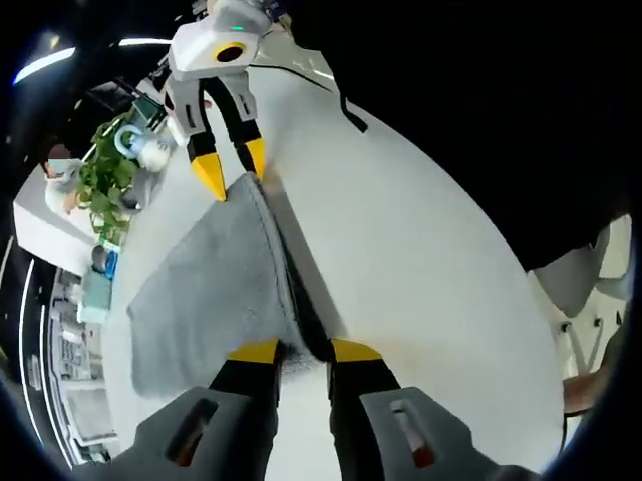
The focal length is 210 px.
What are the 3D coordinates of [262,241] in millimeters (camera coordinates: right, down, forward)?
(-38, -2, 160)

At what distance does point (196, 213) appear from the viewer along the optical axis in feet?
0.864

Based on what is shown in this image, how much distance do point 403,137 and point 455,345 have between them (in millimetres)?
155

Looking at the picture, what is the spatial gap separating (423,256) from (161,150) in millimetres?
695

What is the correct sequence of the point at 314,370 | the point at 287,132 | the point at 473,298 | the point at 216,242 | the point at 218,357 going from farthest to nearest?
1. the point at 287,132
2. the point at 216,242
3. the point at 218,357
4. the point at 314,370
5. the point at 473,298

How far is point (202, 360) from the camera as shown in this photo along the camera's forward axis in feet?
0.484

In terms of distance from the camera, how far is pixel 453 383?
78 millimetres

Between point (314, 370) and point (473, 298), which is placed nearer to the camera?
point (473, 298)

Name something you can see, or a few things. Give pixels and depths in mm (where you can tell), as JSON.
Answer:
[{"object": "towel", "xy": [206, 291], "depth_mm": 173}, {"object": "leafy plant", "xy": [105, 185]}, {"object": "white bench", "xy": [421, 261], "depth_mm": 114}]

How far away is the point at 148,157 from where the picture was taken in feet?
1.479

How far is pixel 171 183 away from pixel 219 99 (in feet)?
1.070

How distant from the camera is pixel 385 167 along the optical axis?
0.481 ft

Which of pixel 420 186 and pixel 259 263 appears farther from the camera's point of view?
pixel 259 263

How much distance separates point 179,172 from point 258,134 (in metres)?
0.316

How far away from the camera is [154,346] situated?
18.7 centimetres

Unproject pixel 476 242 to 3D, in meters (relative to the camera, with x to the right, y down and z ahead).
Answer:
(0.099, -0.001, 0.099)

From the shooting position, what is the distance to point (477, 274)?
9.4cm

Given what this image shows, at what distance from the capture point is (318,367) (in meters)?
0.119
